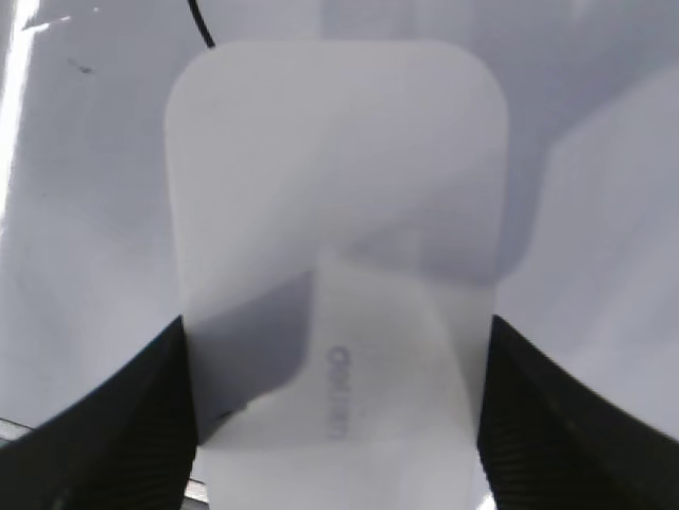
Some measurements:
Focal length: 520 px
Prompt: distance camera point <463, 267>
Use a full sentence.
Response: From the viewpoint of this photo, point <463, 267> is 98 mm away.

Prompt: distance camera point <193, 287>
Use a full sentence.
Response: From the viewpoint of this photo, point <193, 287> is 98 mm away.

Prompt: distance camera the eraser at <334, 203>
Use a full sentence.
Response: From the viewpoint of this photo, the eraser at <334, 203> is 94 mm away.

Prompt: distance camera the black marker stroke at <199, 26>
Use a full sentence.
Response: From the viewpoint of this photo, the black marker stroke at <199, 26> is 163 mm away.

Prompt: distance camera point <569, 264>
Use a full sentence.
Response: From the viewpoint of this photo, point <569, 264> is 199 mm away.

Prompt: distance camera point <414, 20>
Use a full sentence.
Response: From the viewpoint of this photo, point <414, 20> is 172 mm away.

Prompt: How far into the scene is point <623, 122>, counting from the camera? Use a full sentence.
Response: In this image, the depth of point <623, 122> is roughly 179 mm.

